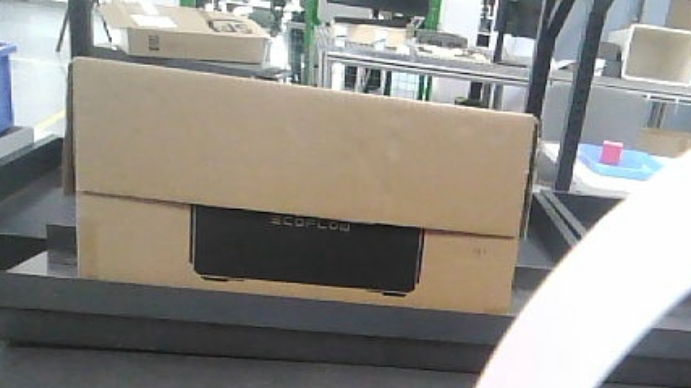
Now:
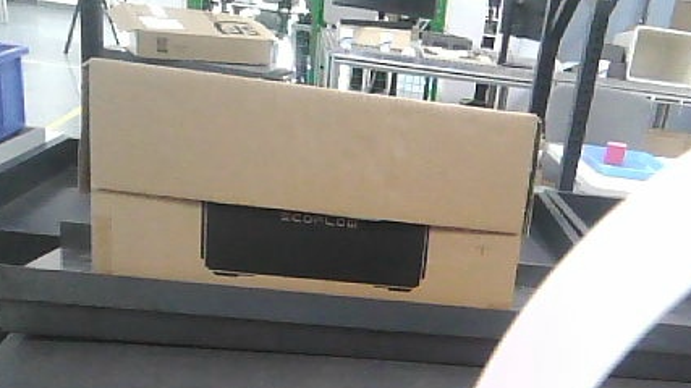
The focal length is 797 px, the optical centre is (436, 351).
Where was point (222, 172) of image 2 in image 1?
[211, 174]
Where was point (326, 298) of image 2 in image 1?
[318, 304]
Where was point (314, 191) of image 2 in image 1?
[306, 194]
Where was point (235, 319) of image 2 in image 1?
[225, 325]
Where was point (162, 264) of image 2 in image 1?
[149, 269]
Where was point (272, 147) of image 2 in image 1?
[262, 149]
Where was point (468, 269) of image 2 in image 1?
[464, 273]
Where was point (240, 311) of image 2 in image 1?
[229, 317]
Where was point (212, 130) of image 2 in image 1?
[200, 131]
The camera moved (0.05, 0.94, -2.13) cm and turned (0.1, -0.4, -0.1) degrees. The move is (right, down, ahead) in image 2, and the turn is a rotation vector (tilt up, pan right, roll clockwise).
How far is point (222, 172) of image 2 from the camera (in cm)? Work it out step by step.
In image 1: (211, 174)
Lens distortion: small
Corrected for the turn = (211, 174) rotated by (-0.1, 0.4, 0.1) degrees = (217, 175)
Disparity in x = 217 - 222 = -5 px, too small to triangulate
Estimated depth ≈ 81.7 cm
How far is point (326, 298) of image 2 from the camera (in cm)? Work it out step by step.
In image 1: (318, 304)
Lens distortion: small
Corrected for the turn = (318, 304) rotated by (-0.1, 0.4, 0.1) degrees = (324, 305)
Disparity in y = 305 - 298 = 7 px, too small to triangulate
Estimated depth ≈ 85.9 cm
